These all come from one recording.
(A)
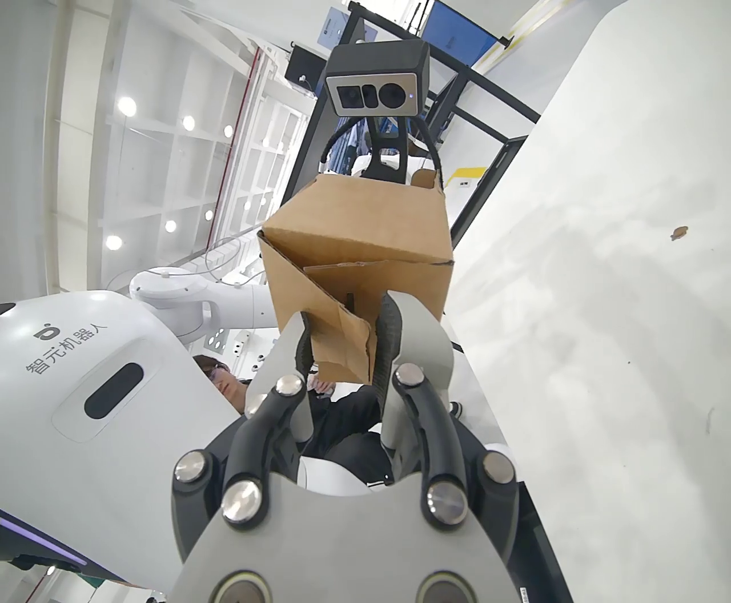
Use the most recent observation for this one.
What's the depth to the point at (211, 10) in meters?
2.6 meters
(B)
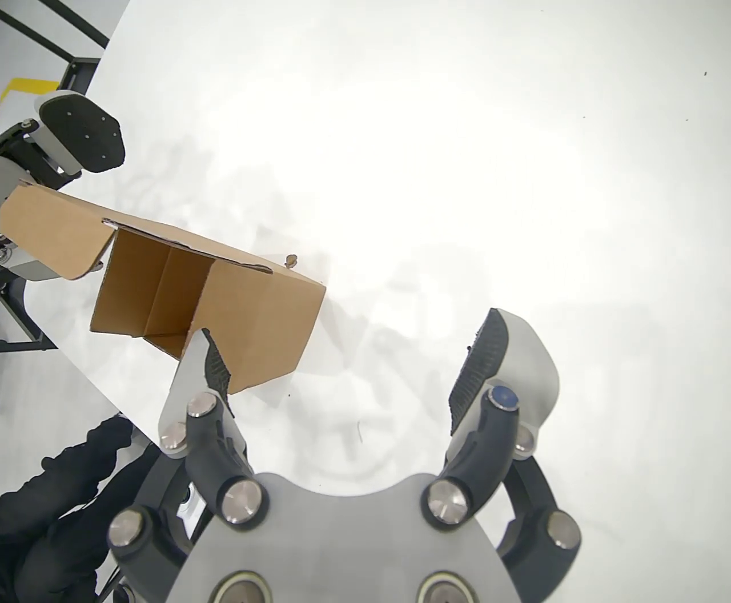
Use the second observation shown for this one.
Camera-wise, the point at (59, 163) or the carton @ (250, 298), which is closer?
the carton @ (250, 298)
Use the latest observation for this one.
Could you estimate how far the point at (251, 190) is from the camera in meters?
0.3 meters
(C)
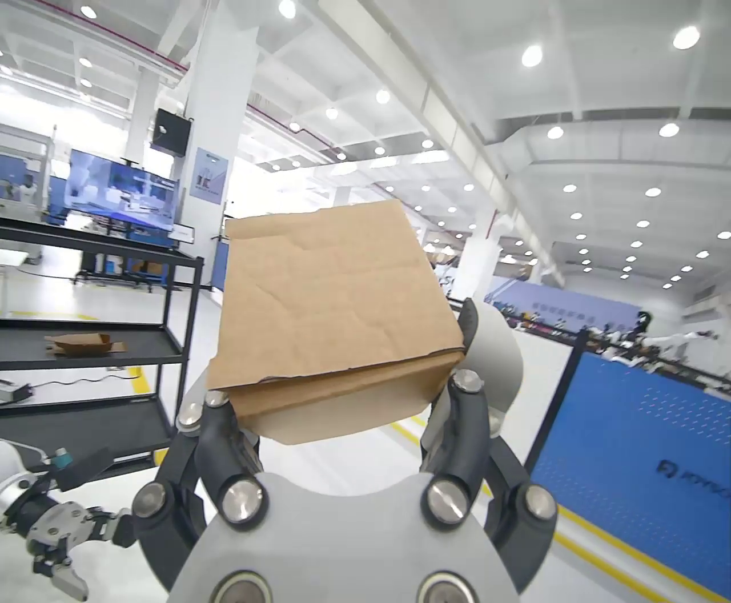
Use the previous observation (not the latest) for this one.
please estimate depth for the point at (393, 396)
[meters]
0.2 meters
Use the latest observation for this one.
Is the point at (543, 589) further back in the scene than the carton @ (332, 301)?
yes
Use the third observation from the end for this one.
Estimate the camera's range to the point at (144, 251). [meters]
3.8 meters
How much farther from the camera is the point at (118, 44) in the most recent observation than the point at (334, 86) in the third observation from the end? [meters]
2.9 meters
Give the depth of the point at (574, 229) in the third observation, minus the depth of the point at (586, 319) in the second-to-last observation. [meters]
5.1 meters
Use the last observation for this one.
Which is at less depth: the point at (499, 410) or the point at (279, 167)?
the point at (499, 410)
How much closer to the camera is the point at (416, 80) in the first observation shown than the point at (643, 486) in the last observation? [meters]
1.1 meters
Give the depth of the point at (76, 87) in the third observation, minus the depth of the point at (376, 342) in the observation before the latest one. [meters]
3.2 meters
